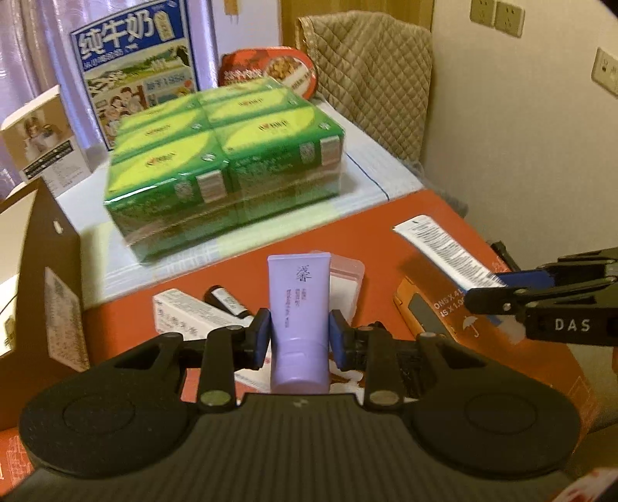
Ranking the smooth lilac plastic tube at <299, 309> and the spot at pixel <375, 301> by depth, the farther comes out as the spot at pixel <375, 301>.
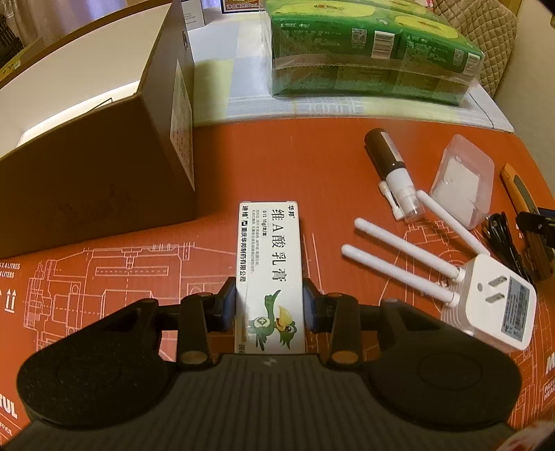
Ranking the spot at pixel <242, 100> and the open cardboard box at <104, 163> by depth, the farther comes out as the spot at pixel <242, 100>.
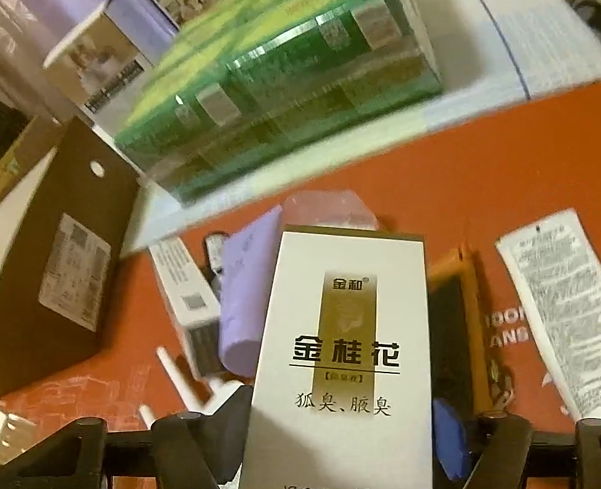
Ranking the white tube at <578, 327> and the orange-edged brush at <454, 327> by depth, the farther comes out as the orange-edged brush.
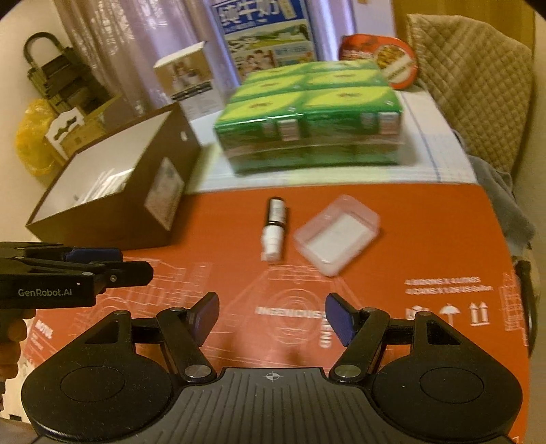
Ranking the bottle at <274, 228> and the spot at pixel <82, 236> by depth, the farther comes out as the spot at pixel <82, 236>.
